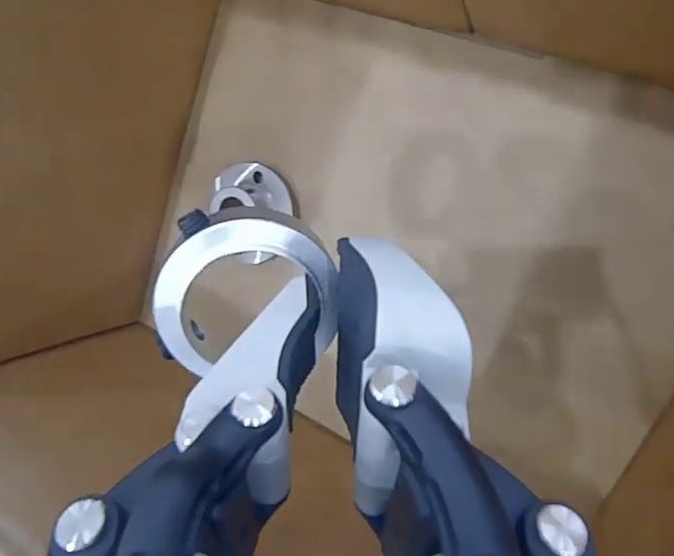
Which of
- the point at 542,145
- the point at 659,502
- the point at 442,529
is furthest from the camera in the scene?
the point at 542,145

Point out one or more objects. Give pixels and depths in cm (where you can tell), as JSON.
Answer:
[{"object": "flange", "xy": [254, 187], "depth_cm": 25.9}, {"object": "silver metal ring", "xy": [186, 280]}]

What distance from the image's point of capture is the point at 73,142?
21.8 centimetres

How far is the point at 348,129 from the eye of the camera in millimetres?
246

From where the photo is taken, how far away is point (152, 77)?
24.3 centimetres

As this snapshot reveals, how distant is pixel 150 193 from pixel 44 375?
11.5 centimetres

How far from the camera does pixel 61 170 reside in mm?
218

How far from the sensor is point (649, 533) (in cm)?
17.1

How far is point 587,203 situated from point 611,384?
8.5 centimetres

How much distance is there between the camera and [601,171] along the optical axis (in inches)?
8.09

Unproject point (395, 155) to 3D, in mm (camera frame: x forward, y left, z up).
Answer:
(239, -27, 62)

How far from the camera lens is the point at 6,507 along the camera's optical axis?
0.164m

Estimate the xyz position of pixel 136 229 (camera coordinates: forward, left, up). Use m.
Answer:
(0.278, 0.122, 0.029)

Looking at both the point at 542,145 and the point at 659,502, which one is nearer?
the point at 659,502

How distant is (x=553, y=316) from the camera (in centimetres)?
22.1

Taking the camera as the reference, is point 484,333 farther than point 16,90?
Yes

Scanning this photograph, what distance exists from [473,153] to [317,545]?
7.48 inches

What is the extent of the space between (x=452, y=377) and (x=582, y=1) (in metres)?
0.131
